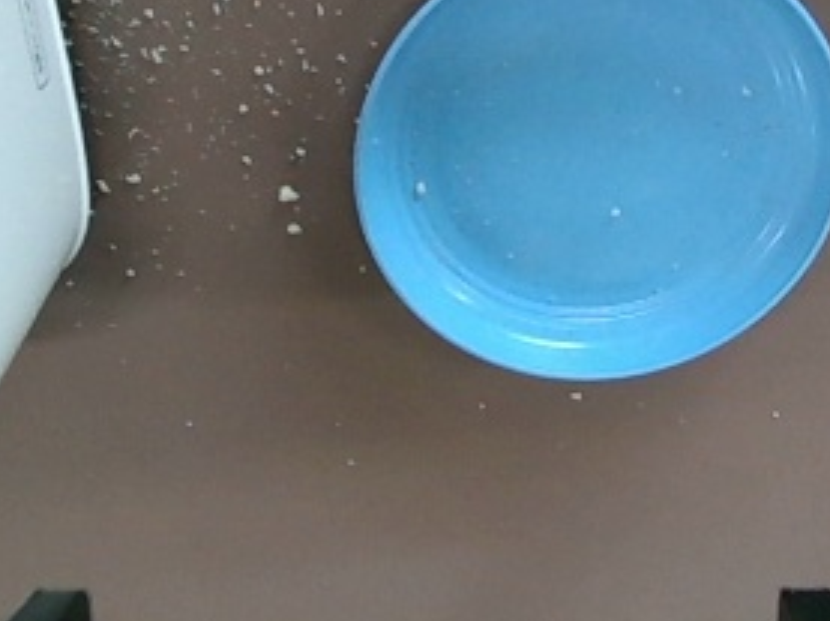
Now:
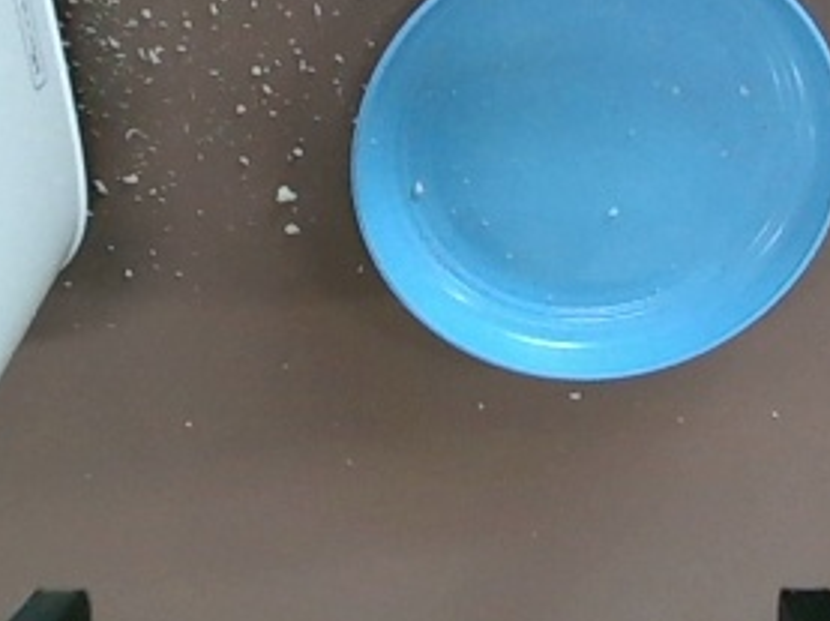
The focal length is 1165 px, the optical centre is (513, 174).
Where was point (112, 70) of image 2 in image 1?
[115, 69]
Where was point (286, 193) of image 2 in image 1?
[288, 193]
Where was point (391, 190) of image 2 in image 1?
[393, 190]
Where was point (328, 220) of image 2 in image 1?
[330, 220]
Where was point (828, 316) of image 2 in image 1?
[829, 316]
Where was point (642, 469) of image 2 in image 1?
[643, 469]
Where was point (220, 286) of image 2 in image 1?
[222, 285]
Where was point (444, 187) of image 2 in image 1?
[447, 187]
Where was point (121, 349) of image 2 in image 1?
[123, 348]
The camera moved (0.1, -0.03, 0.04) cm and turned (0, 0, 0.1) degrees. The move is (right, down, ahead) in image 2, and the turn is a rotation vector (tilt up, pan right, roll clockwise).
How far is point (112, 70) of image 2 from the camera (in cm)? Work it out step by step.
In image 1: (115, 69)
Lens distortion: small
With the camera's turn undone = (115, 69) rotated by (0, 0, -0.1) degrees = (115, 70)
Disparity in x = 115 − 112 = 3 px, too small to triangulate
Estimated depth ≈ 44.9 cm
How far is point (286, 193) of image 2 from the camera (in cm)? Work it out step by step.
In image 1: (288, 193)
Lens distortion: small
With the camera's turn undone = (288, 193) rotated by (0, 0, -0.1) degrees = (288, 193)
Disparity in x = 288 − 286 = 2 px, too small to triangulate
Estimated depth ≈ 47.8 cm
